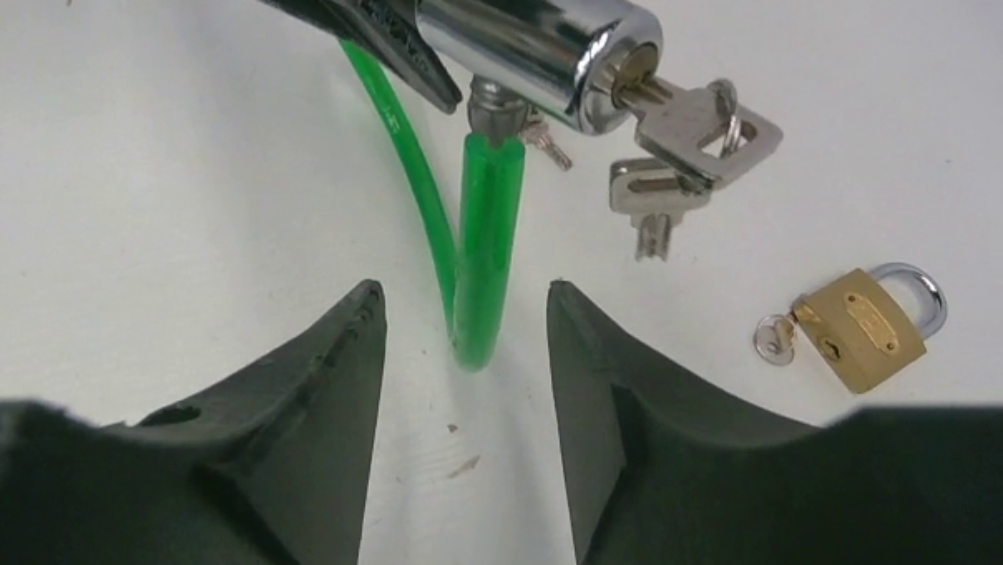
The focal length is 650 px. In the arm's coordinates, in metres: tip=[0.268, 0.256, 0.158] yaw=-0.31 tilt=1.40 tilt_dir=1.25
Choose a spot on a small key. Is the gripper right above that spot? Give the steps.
Small key: at (650, 193)
Going straight down, the gripper lands at: (464, 311)
Offset right in the image ≈ 0.026 m
Offset up in the image ≈ -0.001 m
Image right, in the arm's axes = (cos(yaw), sin(yaw)) = (cos(-0.31), sin(-0.31)) = (0.952, -0.305)
Image up, in the arm's axes = (-sin(yaw), cos(yaw)) = (0.305, 0.952)
Move = offset right × image right + offset up × image up = 0.026 × (0.952, -0.305) + (-0.001) × (0.305, 0.952) = (0.024, -0.009) m
Goal = tip + move = (0.268, 0.256) + (0.024, -0.009) = (0.292, 0.247) m
Length of the move = √(0.024² + (-0.009)²) = 0.026 m
Lined up (within 0.02 m)? 0.026 ≥ 0.02, so no
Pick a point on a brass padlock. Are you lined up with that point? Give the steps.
Brass padlock: at (854, 321)
Going straight down, the gripper lands at: (464, 311)
Offset right in the image ≈ 0.189 m
Offset up in the image ≈ 0.048 m
Image right, in the arm's axes = (cos(yaw), sin(yaw)) = (cos(-0.31), sin(-0.31)) = (0.952, -0.305)
Image up, in the arm's axes = (-sin(yaw), cos(yaw)) = (0.305, 0.952)
Move = offset right × image right + offset up × image up = 0.189 × (0.952, -0.305) + 0.048 × (0.305, 0.952) = (0.195, -0.012) m
Goal = tip + move = (0.268, 0.256) + (0.195, -0.012) = (0.463, 0.244) m
Length of the move = √(0.195² + (-0.012)²) = 0.195 m
Lined up (within 0.02 m)? 0.195 ≥ 0.02, so no
